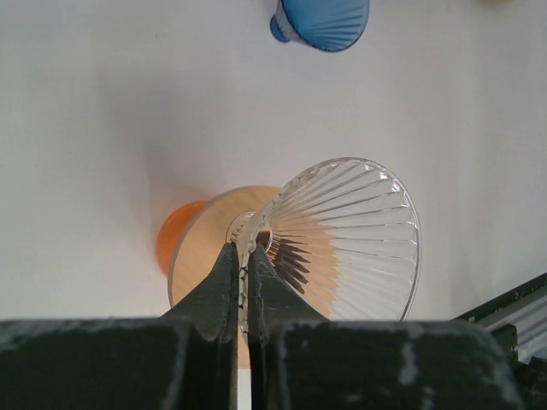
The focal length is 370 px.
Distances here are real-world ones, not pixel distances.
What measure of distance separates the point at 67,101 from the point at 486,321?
64.7cm

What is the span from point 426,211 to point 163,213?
36.1 centimetres

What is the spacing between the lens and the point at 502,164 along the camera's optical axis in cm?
59.6

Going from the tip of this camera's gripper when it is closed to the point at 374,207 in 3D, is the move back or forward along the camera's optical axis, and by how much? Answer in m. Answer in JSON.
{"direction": "forward", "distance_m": 0.025}

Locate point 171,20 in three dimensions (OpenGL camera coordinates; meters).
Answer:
(-0.095, 0.171, -0.334)

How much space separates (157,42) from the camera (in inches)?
12.98

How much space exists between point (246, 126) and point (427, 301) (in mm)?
363

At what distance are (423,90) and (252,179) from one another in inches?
10.95

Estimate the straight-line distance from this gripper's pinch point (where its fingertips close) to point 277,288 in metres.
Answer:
0.055

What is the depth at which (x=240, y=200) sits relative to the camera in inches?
8.91

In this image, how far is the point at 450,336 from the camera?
0.034 metres

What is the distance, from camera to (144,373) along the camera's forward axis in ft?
0.098

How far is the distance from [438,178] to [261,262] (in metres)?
0.473

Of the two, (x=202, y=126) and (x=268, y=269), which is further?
(x=202, y=126)

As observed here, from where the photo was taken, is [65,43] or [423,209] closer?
[65,43]

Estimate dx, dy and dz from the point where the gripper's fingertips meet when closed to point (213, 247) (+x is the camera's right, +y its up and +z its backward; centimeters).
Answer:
(-2.5, -0.7, -7.0)

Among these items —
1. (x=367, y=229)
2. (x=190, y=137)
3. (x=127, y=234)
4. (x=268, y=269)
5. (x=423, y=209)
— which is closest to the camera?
(x=268, y=269)

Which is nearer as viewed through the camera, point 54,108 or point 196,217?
point 196,217

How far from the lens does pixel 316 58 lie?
41.5cm

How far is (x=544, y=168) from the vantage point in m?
0.653

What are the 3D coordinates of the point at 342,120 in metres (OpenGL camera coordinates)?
(0.080, 0.100, -0.438)

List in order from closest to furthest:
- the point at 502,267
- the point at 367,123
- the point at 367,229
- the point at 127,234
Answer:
1. the point at 367,229
2. the point at 127,234
3. the point at 367,123
4. the point at 502,267

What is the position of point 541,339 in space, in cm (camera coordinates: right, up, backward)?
(47.0, -23.7, -67.3)

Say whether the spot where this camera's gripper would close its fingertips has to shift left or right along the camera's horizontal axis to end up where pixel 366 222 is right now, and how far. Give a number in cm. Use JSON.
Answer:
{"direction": "right", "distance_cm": 5.6}

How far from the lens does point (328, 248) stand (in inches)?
7.49

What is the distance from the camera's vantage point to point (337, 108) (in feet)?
1.422

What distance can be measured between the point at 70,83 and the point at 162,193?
0.398 feet
